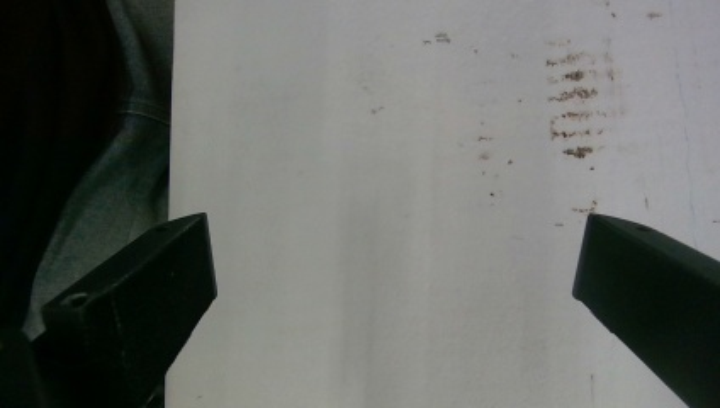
> How far is point (255,211) from point (702,300), in centimetres? Tell me briefly.
I'd say 18.9 centimeters.
> Can you tell me which is farther away, point (469,356) or point (114,124)? Tell me briefly.
Point (114,124), I'd say.
> Depth check: which is nearer the camera, point (702,300) or point (321,102)? Tell me briefly.
That's point (702,300).
> What's the length of the vector from point (469,356) to point (114,124), in centimetres? Tell me briefly.
It's about 32.3 centimeters.
> Tell me if point (255,211) is beyond 40 centimeters from the camera. Return a boolean.
false
> Please determine how far apart point (235,262) and point (321,102) are. Measure in centimetres. Tell me briefly.
Close to 10.4 centimeters.
> What is the depth value of point (235,262), in centimetres? Tell me briefly.
20.8 centimeters from the camera.
